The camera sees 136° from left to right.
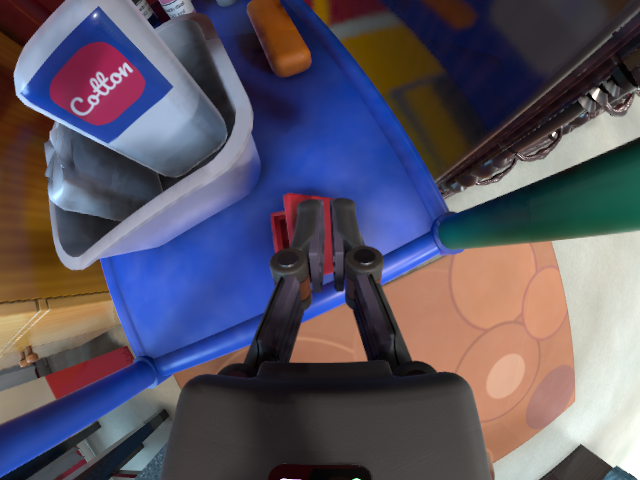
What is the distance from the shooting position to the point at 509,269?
0.624m

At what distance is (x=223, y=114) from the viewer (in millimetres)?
231

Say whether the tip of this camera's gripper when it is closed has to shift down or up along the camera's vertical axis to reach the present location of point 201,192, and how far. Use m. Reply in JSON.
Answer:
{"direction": "up", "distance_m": 0.025}

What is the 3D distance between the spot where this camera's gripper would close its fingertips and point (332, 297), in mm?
92

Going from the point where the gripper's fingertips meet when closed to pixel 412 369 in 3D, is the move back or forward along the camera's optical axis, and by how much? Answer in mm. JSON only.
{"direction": "back", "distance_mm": 72}

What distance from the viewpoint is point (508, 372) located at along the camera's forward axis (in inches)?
23.66

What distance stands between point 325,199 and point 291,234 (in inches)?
1.53

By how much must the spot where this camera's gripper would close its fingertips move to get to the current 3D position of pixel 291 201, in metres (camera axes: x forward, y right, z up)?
(0.014, -0.020, 0.018)

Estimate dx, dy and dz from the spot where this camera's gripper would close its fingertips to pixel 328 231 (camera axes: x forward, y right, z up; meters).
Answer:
(0.034, 0.002, 0.002)

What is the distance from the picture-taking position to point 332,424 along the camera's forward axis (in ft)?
0.144

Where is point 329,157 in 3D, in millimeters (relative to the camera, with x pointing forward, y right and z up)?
(226, 8, 72)

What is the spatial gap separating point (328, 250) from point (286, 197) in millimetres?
43

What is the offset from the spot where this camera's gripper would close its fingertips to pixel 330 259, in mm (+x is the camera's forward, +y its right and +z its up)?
(31, 3, -16)

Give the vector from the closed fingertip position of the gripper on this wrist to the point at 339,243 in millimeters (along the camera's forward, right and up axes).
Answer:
(-26, 4, -5)

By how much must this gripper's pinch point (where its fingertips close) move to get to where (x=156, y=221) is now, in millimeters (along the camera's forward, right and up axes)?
(17, -111, 9)

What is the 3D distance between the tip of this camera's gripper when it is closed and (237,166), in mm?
69

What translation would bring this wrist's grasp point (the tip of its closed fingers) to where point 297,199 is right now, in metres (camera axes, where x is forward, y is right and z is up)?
(0.018, -0.017, 0.020)

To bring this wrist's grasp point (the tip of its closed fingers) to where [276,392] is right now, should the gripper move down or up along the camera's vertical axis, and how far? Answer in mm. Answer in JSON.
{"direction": "down", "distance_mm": 36}

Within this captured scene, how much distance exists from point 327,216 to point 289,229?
3.3 centimetres

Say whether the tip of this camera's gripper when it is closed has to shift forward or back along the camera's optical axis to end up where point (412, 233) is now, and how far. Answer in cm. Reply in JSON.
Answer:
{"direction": "forward", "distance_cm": 8.1}
